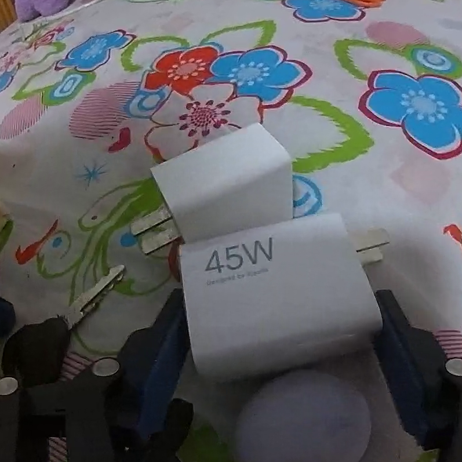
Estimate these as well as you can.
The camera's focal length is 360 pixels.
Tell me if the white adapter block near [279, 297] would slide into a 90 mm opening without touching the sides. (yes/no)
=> yes
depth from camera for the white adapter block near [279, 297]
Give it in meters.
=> 0.103 m
